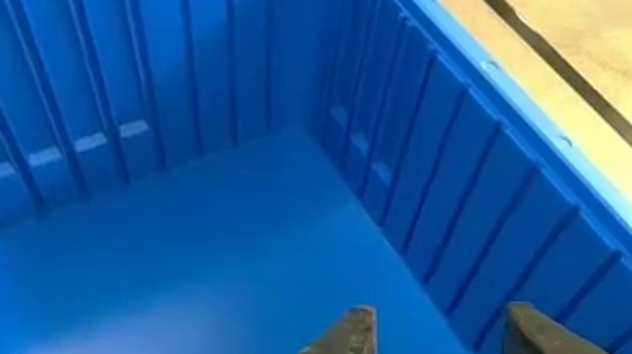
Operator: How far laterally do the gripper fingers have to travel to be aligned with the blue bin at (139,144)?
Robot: It comes to 0.202 meters to the left.
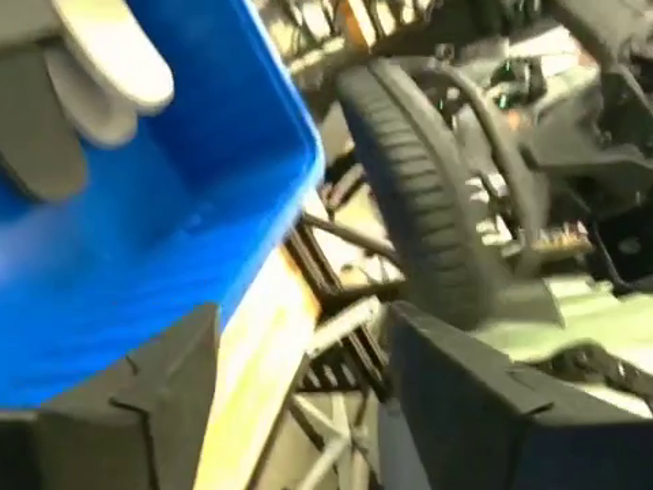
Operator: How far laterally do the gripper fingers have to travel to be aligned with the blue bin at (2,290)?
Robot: It comes to 0.251 meters to the left.
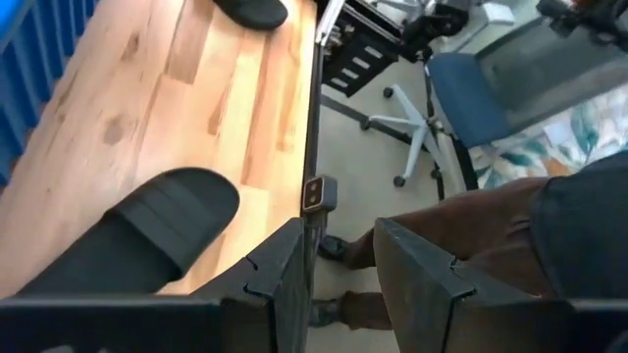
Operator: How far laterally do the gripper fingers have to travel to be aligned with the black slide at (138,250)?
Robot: It comes to 0.179 meters to the left.
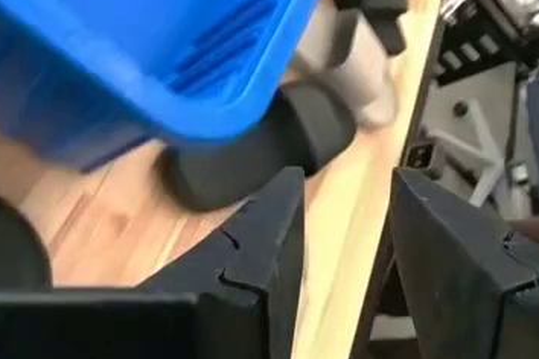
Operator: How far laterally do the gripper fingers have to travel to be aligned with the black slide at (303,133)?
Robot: It comes to 0.020 meters to the left.
